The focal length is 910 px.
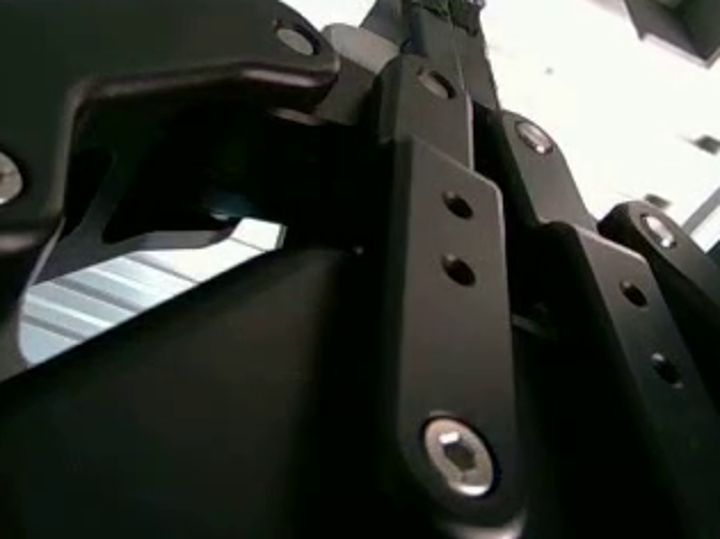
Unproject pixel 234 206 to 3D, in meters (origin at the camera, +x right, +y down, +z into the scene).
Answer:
(-0.016, -0.008, 0.114)

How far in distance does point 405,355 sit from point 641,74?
352 millimetres

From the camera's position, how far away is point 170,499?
6.5cm

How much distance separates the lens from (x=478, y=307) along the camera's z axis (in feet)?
0.29

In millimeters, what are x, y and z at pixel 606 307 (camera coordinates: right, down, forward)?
(27, 4, 99)

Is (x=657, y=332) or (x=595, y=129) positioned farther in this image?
(x=595, y=129)

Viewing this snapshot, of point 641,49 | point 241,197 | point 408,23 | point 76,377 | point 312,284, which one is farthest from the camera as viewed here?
point 641,49

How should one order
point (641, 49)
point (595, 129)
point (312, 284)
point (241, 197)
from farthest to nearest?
1. point (595, 129)
2. point (641, 49)
3. point (241, 197)
4. point (312, 284)

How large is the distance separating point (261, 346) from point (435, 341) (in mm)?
15

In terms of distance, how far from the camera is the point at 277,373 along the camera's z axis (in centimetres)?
7.9

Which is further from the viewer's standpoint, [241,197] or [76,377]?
[241,197]

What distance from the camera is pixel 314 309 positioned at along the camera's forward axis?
3.47 inches

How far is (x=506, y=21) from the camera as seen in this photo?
1.242 feet

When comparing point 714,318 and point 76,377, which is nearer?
point 76,377

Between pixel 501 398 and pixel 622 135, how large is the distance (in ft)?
1.19

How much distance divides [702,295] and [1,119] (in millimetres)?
89

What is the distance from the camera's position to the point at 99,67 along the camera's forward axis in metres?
0.09

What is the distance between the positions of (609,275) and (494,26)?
0.29 meters

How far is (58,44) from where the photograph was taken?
91 mm

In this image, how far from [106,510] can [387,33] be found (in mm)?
112

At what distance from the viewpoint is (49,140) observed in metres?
0.08

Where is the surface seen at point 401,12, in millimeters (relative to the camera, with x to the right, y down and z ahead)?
(7, -45, 157)

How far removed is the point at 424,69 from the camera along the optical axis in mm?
130
